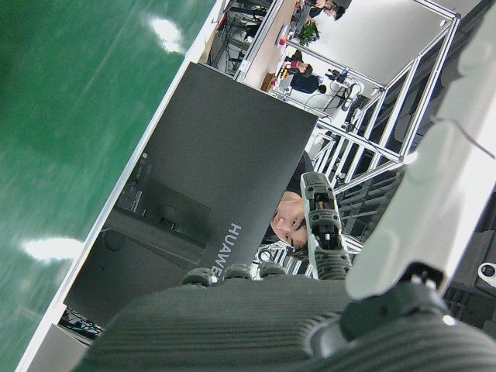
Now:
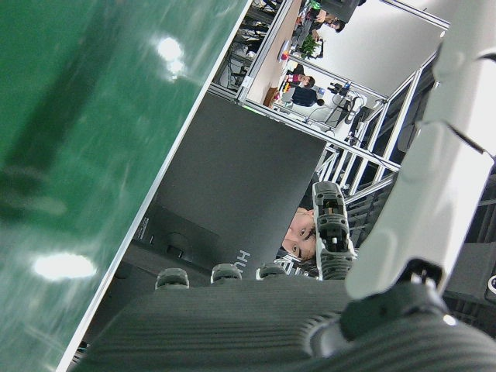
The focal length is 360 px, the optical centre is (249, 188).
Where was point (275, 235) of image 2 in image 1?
[267, 209]
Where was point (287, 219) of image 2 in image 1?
[279, 194]
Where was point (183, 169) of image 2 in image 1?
[176, 142]
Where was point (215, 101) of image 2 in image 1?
[208, 74]
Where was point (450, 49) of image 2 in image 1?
moved
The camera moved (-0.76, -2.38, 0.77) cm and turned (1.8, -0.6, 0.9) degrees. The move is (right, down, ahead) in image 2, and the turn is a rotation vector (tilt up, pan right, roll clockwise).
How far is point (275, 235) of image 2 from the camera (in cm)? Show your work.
Same point in image 1: (267, 209)
Lens distortion: small
With the camera's turn undone = (267, 209) rotated by (-1.8, 0.6, -0.9) degrees = (271, 220)
Parallax in y = 220 - 235 = -15 px
Pixels from centre = 220 - 188 = 32 px
Depth = (focal length * move down - pixels from centre * move ahead) / parallax = (360 * (-2.38) - 32 * 0.77) / (-15) = (-856.8 - 24.64) / (-15) = -881.44 / (-15) = 58.8 cm
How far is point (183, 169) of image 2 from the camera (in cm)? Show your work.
Same point in image 1: (176, 142)
Lens distortion: small
With the camera's turn undone = (176, 142) rotated by (-1.8, 0.6, -0.9) degrees = (180, 155)
Parallax in y = 155 - 169 = -14 px
Pixels from centre = 155 - 188 = -33 px
Depth = (focal length * move down - pixels from centre * move ahead) / parallax = (360 * (-2.38) - (-33) * 0.77) / (-14) = (-856.8 - (-25.41)) / (-14) = -831.39 / (-14) = 59.4 cm
